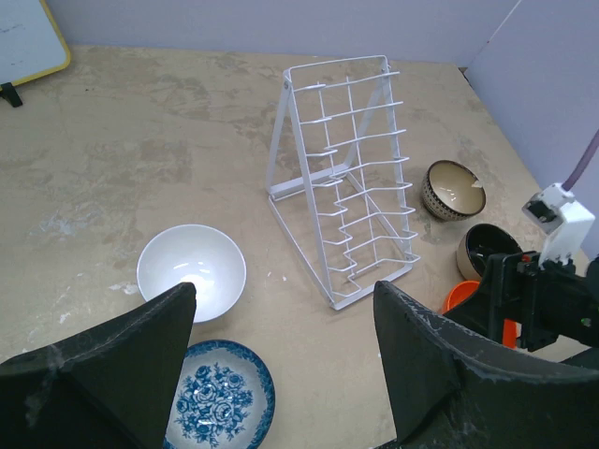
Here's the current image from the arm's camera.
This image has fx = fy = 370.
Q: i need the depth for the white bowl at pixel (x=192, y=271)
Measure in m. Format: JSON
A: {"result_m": 0.439}
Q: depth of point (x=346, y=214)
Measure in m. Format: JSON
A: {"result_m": 0.591}
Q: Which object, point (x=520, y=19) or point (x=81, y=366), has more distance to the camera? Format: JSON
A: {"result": "point (x=520, y=19)"}
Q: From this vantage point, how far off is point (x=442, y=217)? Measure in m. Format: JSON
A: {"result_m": 0.617}
